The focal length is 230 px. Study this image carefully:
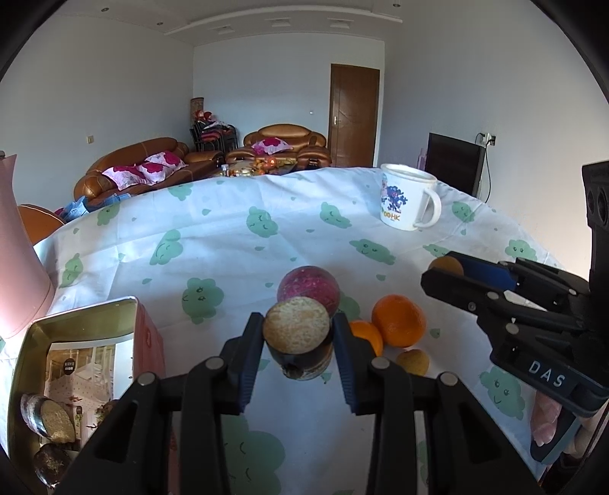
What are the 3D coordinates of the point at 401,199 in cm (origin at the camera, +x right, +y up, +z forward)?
(16.3, 9.7, 33.3)

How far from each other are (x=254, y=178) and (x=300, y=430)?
365 millimetres

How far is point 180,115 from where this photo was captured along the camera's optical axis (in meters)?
3.14

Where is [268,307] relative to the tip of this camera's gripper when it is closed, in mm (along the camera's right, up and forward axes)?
(-27, -9, 81)

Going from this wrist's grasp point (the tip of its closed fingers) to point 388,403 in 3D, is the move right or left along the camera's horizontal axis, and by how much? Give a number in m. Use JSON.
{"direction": "right", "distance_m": 0.028}

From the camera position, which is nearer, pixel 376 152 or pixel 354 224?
pixel 354 224

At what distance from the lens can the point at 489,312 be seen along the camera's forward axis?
0.273ft

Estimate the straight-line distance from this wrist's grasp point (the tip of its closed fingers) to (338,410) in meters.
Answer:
0.07

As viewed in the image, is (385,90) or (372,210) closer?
(372,210)

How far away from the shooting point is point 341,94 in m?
3.29

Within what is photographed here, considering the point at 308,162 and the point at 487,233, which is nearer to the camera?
the point at 487,233

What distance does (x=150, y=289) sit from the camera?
0.733 feet

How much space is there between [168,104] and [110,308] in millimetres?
4142

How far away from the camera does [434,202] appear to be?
30.2cm

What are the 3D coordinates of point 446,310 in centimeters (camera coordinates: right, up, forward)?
(15.9, -5.3, 20.8)

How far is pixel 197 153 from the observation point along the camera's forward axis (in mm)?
2999

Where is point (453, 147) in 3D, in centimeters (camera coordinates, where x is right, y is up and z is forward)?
(110.4, 79.8, 123.2)

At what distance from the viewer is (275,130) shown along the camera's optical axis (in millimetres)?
3368

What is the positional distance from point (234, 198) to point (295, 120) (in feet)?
13.20

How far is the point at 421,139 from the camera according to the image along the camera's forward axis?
2.09 metres

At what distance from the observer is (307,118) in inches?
140.54

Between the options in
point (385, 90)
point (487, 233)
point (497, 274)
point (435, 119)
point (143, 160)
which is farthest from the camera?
point (385, 90)

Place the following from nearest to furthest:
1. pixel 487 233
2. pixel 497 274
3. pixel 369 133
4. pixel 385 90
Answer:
1. pixel 497 274
2. pixel 487 233
3. pixel 385 90
4. pixel 369 133

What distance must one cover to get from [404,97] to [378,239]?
3.25m

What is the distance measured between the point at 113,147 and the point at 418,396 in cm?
330.5

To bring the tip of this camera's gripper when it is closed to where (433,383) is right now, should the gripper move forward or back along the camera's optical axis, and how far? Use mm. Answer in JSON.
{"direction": "back", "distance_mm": 64}

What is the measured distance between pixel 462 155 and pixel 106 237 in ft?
5.80
